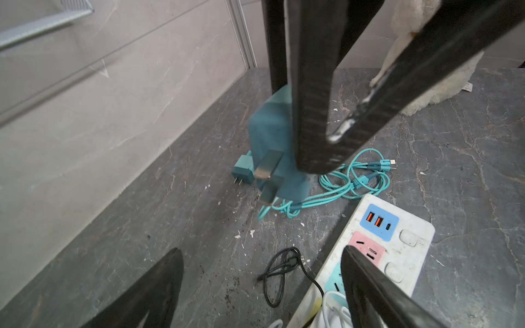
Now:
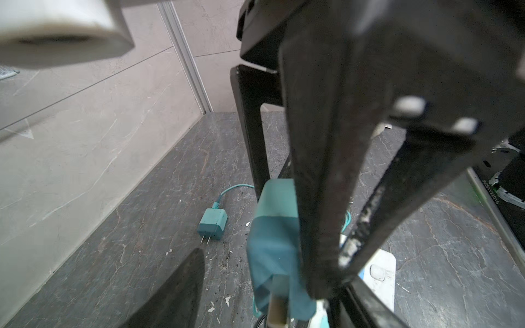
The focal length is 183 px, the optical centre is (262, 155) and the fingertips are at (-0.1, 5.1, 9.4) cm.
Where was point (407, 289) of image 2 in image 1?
[442, 263]
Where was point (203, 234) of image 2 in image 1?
[236, 175]
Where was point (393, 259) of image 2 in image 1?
[432, 230]
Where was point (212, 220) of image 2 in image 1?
[245, 165]
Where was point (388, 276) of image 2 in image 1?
[421, 244]
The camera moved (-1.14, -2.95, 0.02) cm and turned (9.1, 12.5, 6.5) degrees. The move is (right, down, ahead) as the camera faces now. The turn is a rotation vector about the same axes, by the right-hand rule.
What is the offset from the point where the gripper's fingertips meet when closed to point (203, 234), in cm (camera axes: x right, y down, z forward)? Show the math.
In image 1: (236, 175)
Lens distortion: small, but non-square pixels can throw off triangulation
Depth ≈ 32.8 cm
Right of the camera ≈ -10.7 cm
Down from the camera ≈ 13.2 cm
Offset = (right, down, depth) − fingertips = (-10.7, 13.2, 32.8) − (-0.1, 5.1, 9.4) = (-10.6, 8.1, 23.4) cm
Would closing now pinch that exact spot? no
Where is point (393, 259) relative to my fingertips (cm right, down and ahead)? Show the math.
In image 1: (432, 230)
Lens distortion: small, but non-square pixels can throw off triangulation
Depth ≈ 23.3 cm
Right of the camera ≈ 16.7 cm
Down from the camera ≈ 12.4 cm
Offset = (right, down, depth) − fingertips = (16.7, 12.4, 23.3) − (-0.1, 5.1, 9.4) = (16.8, 7.3, 13.9) cm
Would closing now pinch that exact spot? no
